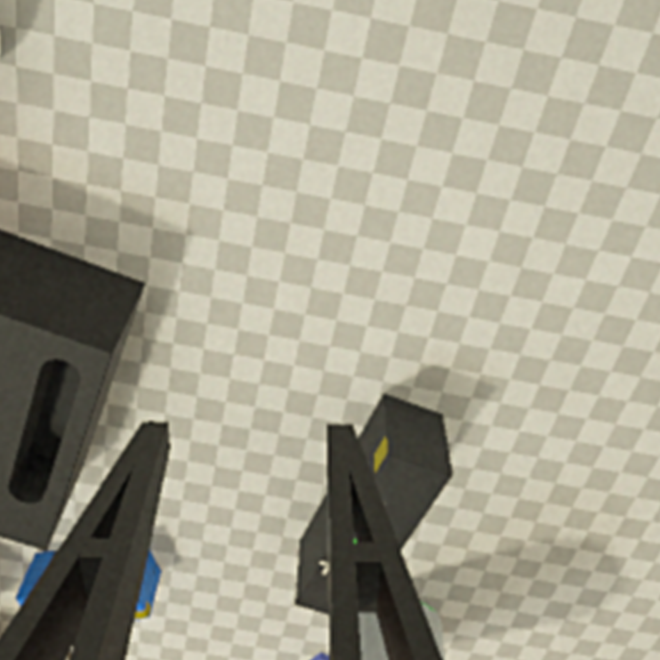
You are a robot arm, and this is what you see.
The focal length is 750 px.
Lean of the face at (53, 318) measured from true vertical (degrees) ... 1
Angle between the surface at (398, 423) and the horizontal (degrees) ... 90
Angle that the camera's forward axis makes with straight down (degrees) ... 33
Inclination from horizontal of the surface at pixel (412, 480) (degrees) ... 0
